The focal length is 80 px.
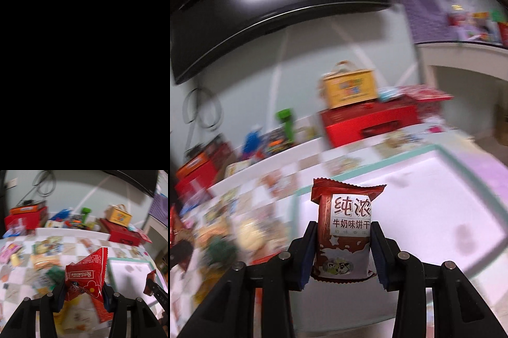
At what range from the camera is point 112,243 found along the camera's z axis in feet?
1.41

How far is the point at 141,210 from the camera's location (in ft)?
2.00

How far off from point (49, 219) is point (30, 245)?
37.5cm

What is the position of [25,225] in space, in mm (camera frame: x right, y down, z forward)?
(-378, -193, 404)

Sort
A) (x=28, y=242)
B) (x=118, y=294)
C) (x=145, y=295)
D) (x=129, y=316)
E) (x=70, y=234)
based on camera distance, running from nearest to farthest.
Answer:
(x=118, y=294)
(x=129, y=316)
(x=145, y=295)
(x=28, y=242)
(x=70, y=234)

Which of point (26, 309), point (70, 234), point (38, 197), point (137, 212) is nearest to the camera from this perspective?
point (26, 309)

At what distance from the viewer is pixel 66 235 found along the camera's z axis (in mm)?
394

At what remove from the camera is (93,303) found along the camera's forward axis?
0.630 feet

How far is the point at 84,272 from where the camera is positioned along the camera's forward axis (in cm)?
8.9

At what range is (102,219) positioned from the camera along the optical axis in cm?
64.8

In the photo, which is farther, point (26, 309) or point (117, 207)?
point (117, 207)

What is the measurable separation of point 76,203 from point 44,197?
270 mm

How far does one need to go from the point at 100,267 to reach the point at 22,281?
234 millimetres

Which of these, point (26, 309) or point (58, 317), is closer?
point (26, 309)

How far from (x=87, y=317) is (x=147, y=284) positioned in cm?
17.9

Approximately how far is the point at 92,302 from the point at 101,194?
28.05 inches

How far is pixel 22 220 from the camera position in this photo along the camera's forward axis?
0.38m

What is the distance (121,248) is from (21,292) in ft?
1.58

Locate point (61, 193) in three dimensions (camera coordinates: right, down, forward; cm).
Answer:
(-16.8, -46.8, 48.0)

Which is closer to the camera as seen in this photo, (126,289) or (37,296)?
(37,296)

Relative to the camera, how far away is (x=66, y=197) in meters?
0.51

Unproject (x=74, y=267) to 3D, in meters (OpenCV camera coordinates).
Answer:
(-0.011, 0.016, 0.097)

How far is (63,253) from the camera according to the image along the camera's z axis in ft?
0.99
